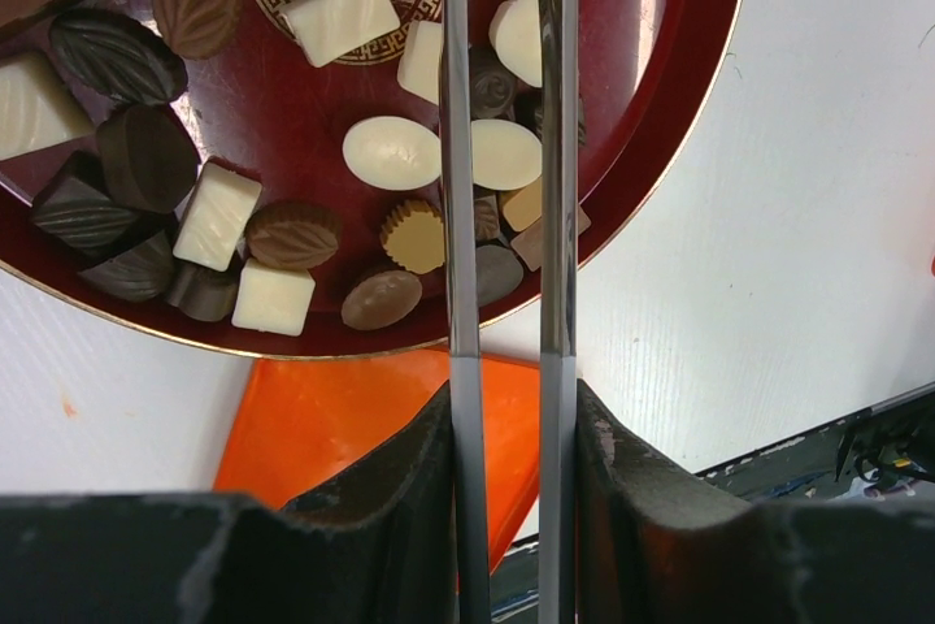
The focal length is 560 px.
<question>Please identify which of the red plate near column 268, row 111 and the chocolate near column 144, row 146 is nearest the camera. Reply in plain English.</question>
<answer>The chocolate, I think.</answer>
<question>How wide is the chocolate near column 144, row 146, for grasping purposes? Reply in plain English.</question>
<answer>I'd estimate 0.030 metres.</answer>
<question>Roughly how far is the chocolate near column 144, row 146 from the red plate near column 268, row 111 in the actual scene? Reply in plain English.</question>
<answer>It comes to 0.044 metres.</answer>
